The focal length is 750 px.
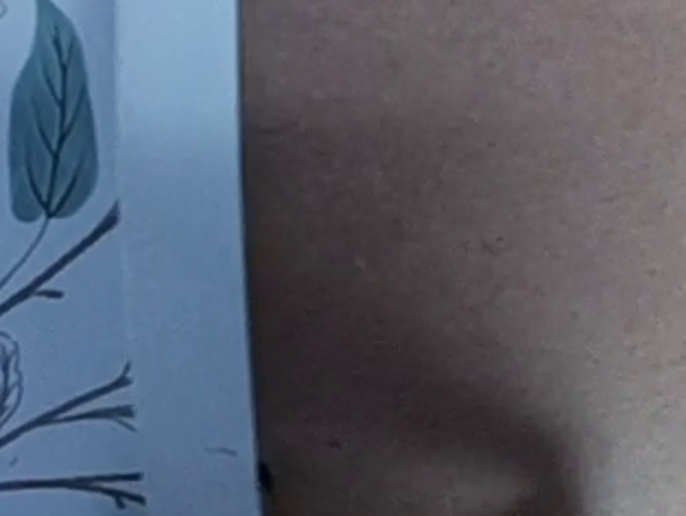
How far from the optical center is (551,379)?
0.111m

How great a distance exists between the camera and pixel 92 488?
10.4 centimetres

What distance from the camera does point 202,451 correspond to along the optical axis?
9.2 centimetres

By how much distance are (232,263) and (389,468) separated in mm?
42

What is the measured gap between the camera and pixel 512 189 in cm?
10.6

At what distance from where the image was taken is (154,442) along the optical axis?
0.093 metres

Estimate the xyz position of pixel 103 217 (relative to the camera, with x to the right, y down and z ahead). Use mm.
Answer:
(-34, -5, 101)

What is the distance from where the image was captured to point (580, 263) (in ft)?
0.357

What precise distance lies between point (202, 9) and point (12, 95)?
3.1 cm

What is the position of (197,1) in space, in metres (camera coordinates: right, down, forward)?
(-0.019, -0.033, 0.091)

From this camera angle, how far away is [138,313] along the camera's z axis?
0.302ft

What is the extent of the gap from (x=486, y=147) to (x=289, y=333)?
0.127ft

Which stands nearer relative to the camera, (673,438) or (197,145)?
(197,145)

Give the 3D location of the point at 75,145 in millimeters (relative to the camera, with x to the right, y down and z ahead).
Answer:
(-38, -15, 99)

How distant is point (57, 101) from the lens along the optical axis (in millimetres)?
98

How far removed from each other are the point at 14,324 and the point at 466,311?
66 mm

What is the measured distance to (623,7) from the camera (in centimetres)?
10.5

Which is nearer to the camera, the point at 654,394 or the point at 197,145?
the point at 197,145
